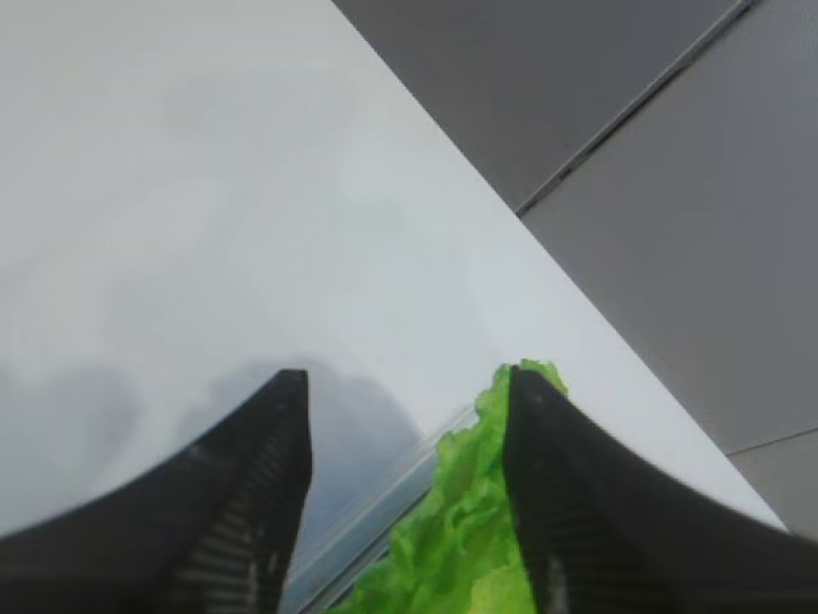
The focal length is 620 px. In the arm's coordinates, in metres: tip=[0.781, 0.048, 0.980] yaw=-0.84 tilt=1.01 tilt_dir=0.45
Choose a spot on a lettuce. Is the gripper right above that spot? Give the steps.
Lettuce: pixel (453, 562)
Spot straight below the gripper: (251, 543)
Gap right in the picture ≈ 0.029 m
Gap up in the picture ≈ -0.019 m
Picture right, in the arm's axes = (cos(yaw), sin(yaw)) = (cos(-0.84), sin(-0.84)) = (0.667, -0.745)
Picture up, in the arm's axes = (-sin(yaw), cos(yaw)) = (0.745, 0.667)
Move = gap right × picture right + gap up × picture up = 0.029 × (0.667, -0.745) + (-0.019) × (0.745, 0.667) = (0.005, -0.034) m
Target = tip + move = (0.781, 0.048) + (0.005, -0.034) = (0.786, 0.014) m
Distance to move = √(0.005² + (-0.034)²) = 0.034 m
Lined up (within 0.02 m)? 0.034 ≥ 0.02, so no
